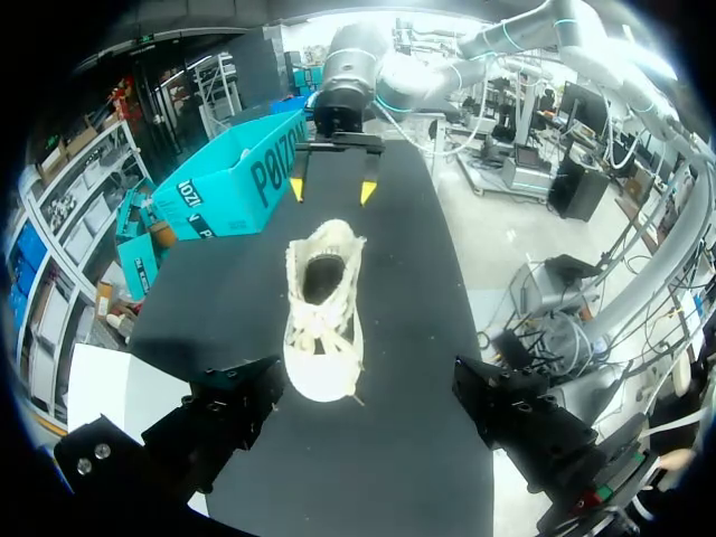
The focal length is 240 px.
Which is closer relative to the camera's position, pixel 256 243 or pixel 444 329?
pixel 444 329

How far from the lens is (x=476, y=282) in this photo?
1.196 meters

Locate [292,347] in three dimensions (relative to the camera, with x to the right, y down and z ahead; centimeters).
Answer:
(-8.6, 7.5, 24.3)

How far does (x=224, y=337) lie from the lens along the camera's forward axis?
31.1cm

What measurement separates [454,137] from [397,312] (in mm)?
2885

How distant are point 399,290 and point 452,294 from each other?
0.258 feet

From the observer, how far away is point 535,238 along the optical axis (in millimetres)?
1380

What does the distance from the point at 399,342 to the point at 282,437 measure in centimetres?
19.7

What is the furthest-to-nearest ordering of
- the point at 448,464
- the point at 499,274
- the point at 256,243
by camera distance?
the point at 499,274 > the point at 256,243 > the point at 448,464

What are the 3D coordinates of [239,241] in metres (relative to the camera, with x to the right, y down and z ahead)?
(-0.274, -0.079, 0.438)

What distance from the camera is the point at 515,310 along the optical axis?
966mm

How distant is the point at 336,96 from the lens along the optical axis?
235 mm

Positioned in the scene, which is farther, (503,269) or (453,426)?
(503,269)

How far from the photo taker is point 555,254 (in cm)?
129.2

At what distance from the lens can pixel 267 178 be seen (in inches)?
17.28

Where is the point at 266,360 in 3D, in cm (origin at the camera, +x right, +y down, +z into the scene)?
(-4.8, 3.8, 9.8)

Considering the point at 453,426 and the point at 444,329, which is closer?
the point at 453,426

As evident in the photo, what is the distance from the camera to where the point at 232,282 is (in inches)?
14.71

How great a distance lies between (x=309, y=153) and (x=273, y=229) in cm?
19.2

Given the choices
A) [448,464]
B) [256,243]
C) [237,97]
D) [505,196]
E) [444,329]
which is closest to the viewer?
[448,464]

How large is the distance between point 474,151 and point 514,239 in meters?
1.210

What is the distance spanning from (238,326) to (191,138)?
413.2 cm

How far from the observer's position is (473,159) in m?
1.881
